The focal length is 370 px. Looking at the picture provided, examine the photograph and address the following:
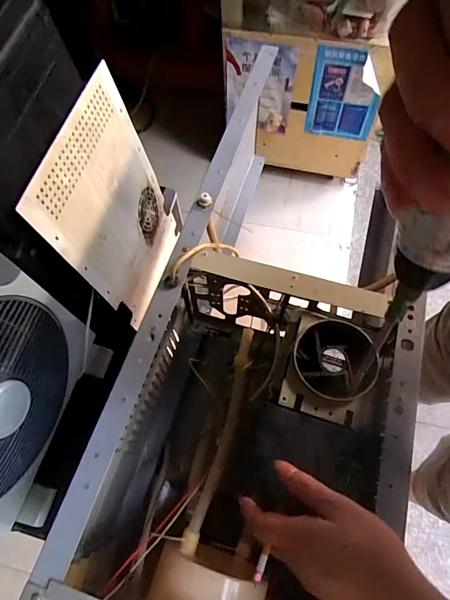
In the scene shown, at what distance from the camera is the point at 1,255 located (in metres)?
0.504

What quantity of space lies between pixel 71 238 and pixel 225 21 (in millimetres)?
842

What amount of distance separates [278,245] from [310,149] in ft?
1.144

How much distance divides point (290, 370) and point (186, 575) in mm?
234

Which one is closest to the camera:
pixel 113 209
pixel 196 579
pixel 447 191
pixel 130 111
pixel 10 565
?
pixel 447 191

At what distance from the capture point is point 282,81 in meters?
1.142

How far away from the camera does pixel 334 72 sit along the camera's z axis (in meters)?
1.055

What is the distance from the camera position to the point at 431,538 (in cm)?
107.9

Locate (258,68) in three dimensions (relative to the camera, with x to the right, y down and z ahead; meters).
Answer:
(0.055, -0.384, 0.617)

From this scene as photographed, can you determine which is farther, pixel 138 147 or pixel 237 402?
pixel 138 147

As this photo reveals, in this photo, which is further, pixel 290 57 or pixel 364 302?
pixel 290 57

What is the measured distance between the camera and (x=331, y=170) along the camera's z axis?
1.369 meters

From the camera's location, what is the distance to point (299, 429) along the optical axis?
15.65 inches

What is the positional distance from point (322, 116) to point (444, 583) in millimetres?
1424

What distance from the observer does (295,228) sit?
54.28 inches

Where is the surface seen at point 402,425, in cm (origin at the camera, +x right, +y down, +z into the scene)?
(17.8, 12.5, 37.4)

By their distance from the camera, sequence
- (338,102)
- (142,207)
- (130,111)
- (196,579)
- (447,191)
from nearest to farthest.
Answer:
(447,191), (196,579), (142,207), (338,102), (130,111)

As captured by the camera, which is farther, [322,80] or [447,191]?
[322,80]

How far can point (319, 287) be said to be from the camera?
0.445 meters

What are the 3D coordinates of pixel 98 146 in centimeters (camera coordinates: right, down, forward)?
(-20.7, -24.9, 60.7)

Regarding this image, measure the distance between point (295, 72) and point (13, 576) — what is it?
1575 millimetres

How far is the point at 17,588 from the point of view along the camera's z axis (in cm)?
93.2

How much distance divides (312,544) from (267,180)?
4.389 ft
